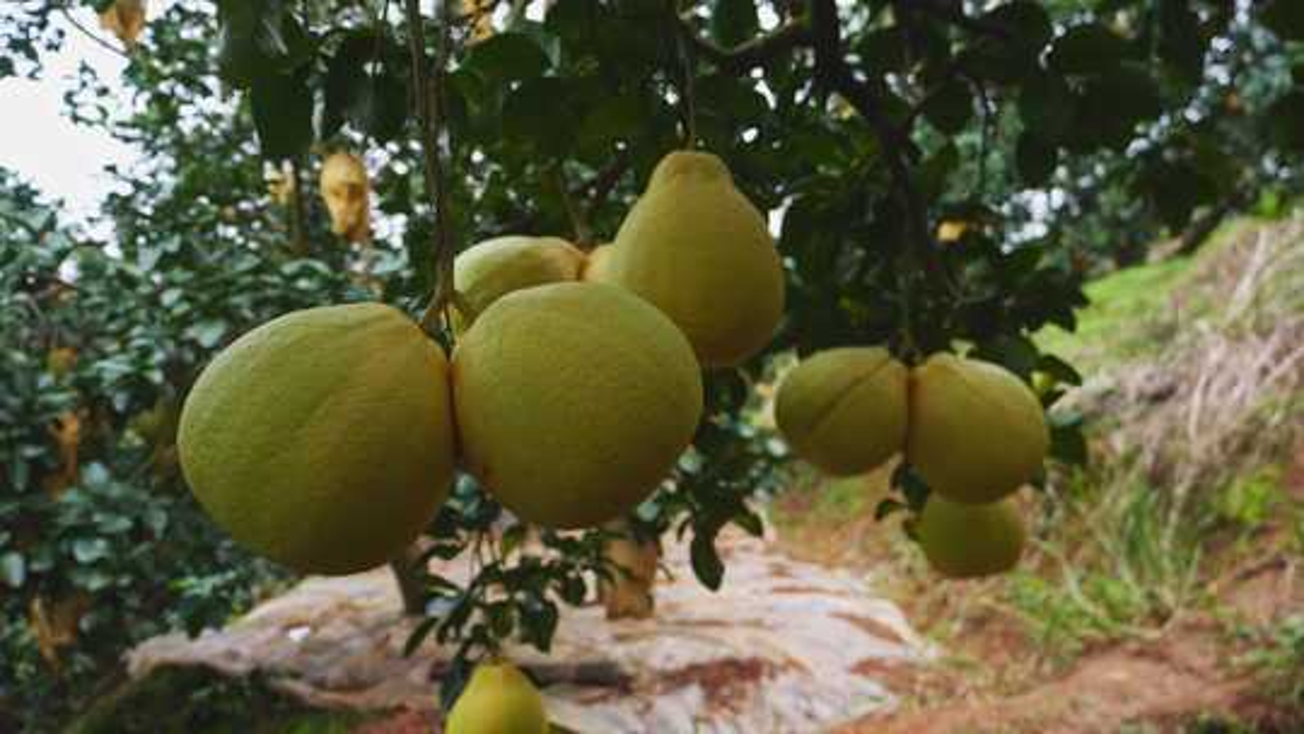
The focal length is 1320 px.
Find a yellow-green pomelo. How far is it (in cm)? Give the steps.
Pixel: (322, 438)
Edge pixels: (201, 503), (445, 370)
Span in the image = sqrt((445 - 201)^2 + (503 - 370)^2) = 278 px
Physical span ≈ 16.1 cm
Depth = focal length * physical span / span in the image = 1320 * 16.1 / 278 = 76.4 cm
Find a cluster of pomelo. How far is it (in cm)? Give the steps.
Pixel: (928, 435)
Edge pixels: (798, 365), (1025, 529)
Span in the image = sqrt((1025 - 798)^2 + (529 - 365)^2) = 280 px
Physical span ≈ 27.3 cm
Depth = focal length * physical span / span in the image = 1320 * 27.3 / 280 = 128.7 cm
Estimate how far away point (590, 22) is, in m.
1.064
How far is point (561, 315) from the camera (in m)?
0.786
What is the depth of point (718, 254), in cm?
91.7
